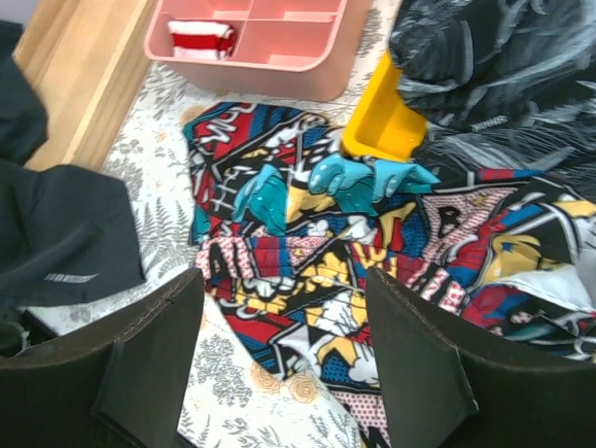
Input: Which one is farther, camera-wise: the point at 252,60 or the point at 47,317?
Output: the point at 47,317
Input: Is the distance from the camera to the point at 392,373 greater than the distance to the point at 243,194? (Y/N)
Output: N
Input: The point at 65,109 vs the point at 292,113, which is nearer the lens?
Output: the point at 292,113
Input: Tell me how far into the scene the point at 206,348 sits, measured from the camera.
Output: around 0.448m
